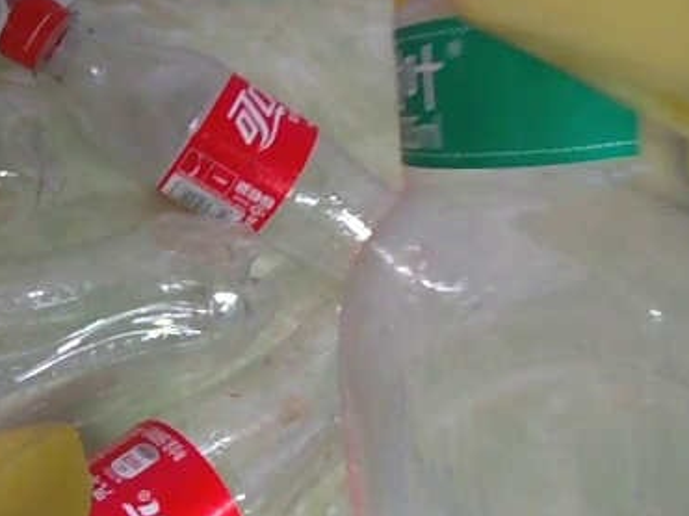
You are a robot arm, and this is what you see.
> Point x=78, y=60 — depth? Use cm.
35.3 centimeters
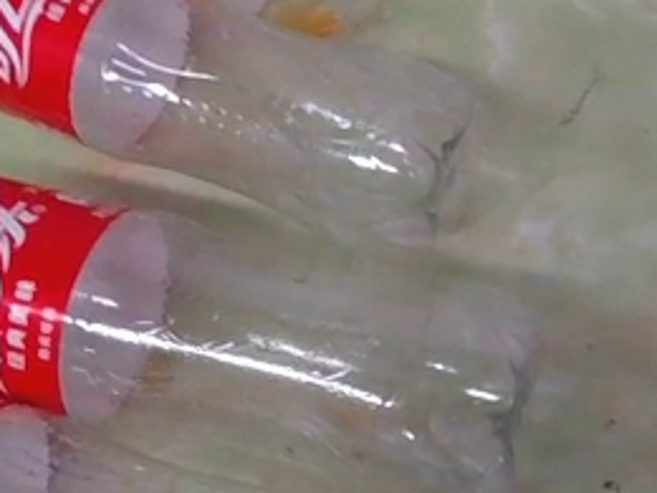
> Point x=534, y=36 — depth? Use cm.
35.2 centimeters
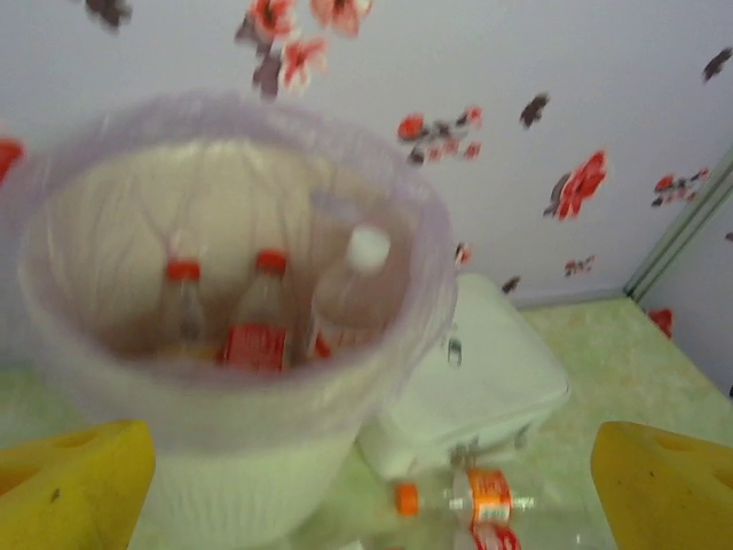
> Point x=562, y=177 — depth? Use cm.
64.5 centimeters
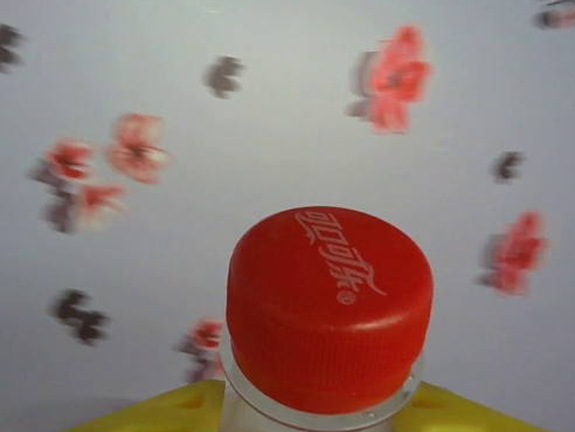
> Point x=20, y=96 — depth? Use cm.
44.2 centimeters
